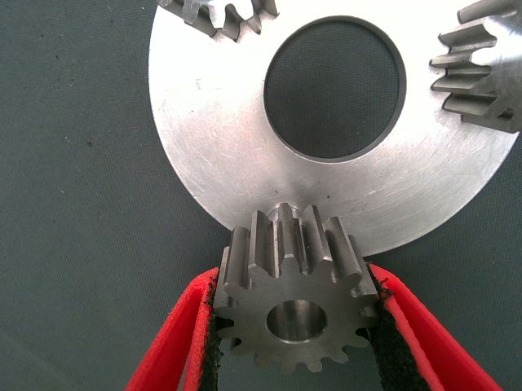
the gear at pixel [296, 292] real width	4.0 cm
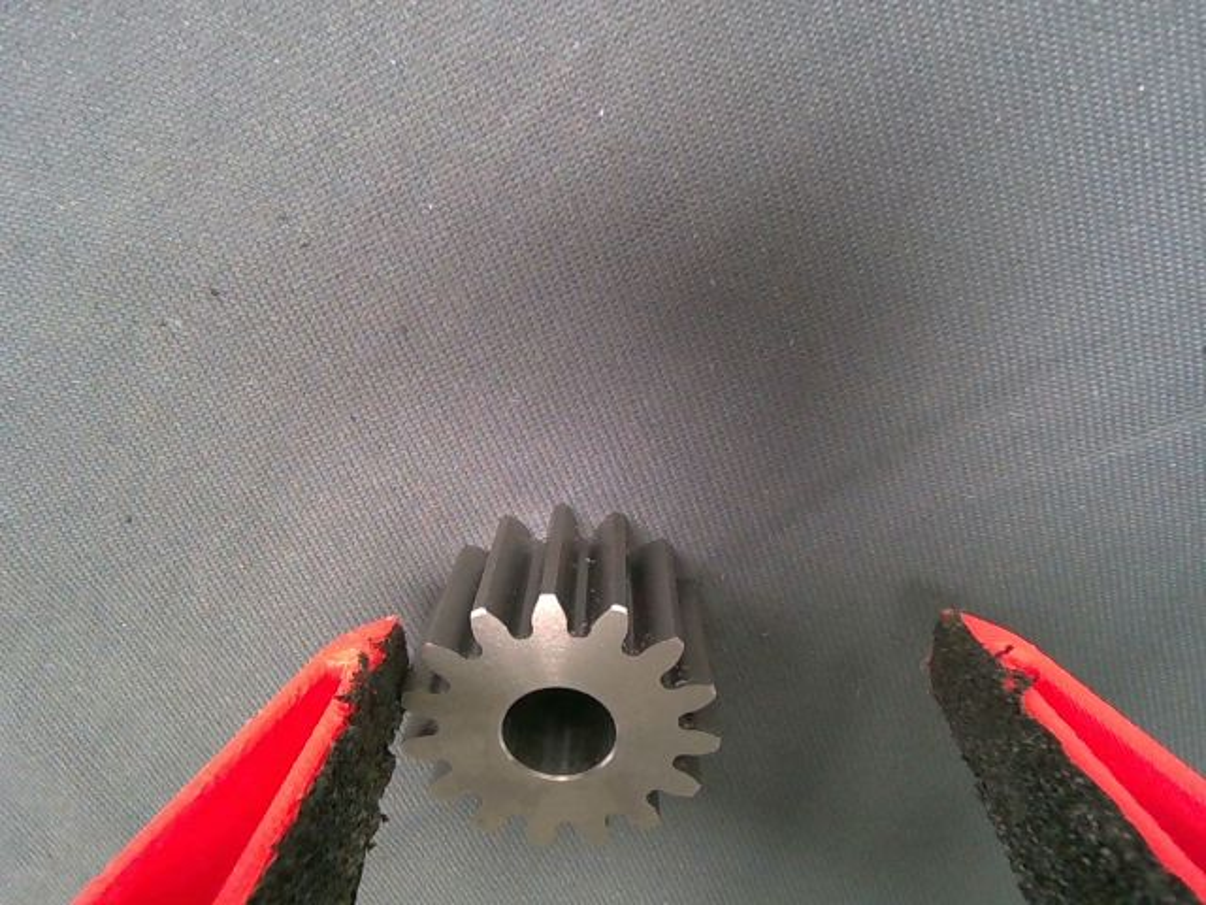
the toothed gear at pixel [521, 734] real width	3.7 cm
